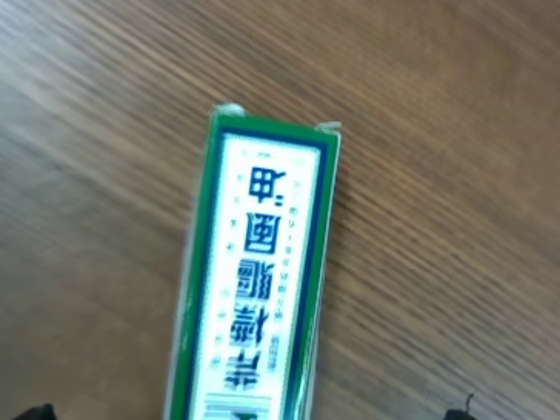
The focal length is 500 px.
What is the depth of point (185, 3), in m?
0.143
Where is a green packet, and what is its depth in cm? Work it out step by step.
Position in the image: (243, 357)
Endpoints: (178, 301), (318, 316)
Size in the image = √((318 - 178)² + (316 - 301)²) = 141 px
Actual size ≈ 3.4 cm
Distance = focal length × actual size / size in the image = 500 × 3.4 / 141 = 12.1 cm
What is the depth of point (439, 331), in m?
0.154
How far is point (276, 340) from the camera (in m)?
0.122
